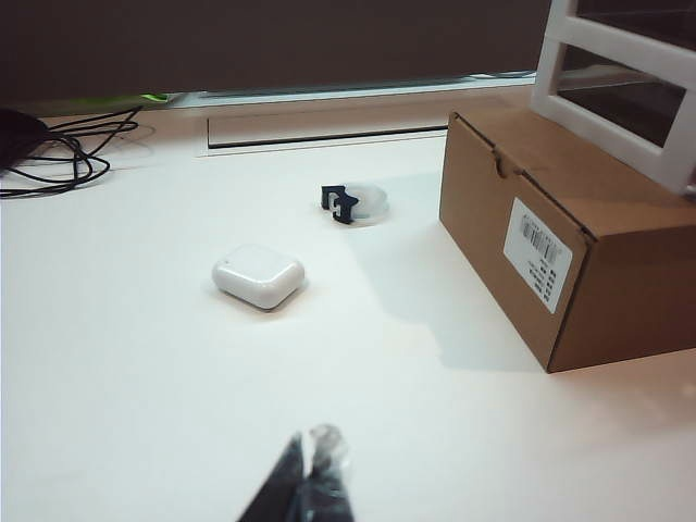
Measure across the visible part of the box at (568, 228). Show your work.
Physical size ≈ 15.4 cm
Endpoints: (568, 131), (568, 369)
Size in the image = 369 − 131 = 238 px
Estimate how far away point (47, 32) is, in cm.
54.1
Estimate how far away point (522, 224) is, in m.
0.282
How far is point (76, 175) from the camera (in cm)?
46.1
